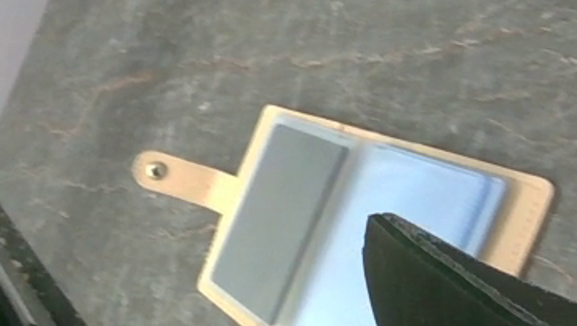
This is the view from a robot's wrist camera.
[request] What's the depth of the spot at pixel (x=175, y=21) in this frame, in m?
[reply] 0.478 m
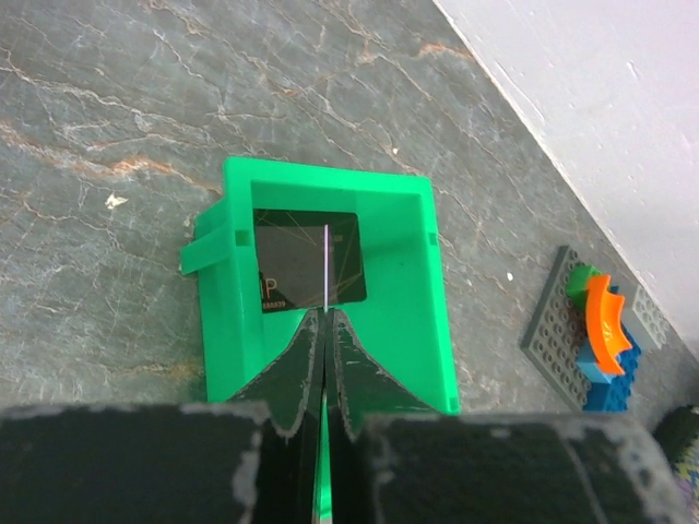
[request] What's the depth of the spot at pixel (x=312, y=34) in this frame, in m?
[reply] 0.330 m
